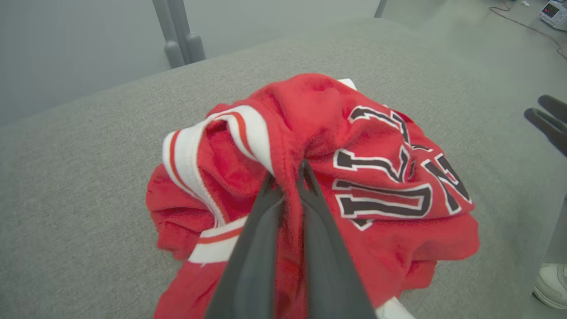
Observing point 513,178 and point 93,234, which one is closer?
point 93,234

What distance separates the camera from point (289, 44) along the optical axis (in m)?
0.353

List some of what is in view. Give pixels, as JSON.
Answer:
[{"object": "white shoe", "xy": [551, 284]}]

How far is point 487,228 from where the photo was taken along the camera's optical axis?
210 mm

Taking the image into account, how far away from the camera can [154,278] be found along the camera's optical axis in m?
0.149

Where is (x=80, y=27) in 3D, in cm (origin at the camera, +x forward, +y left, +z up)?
(41.9, 41.9, 26.0)

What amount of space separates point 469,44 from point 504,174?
187.8cm

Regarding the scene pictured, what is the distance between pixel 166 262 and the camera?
6.10 inches

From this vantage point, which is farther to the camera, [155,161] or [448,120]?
[448,120]

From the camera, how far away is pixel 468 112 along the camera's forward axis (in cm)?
30.8

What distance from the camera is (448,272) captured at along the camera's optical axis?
0.182 m

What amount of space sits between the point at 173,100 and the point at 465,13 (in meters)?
2.633

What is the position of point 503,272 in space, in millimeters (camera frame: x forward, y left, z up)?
(192, -210, -114)

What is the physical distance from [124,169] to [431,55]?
20.10 inches

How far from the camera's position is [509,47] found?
154.8 centimetres

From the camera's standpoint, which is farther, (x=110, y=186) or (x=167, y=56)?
(x=167, y=56)

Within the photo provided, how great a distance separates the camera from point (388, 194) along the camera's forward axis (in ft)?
0.404

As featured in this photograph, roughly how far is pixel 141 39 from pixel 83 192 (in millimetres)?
485
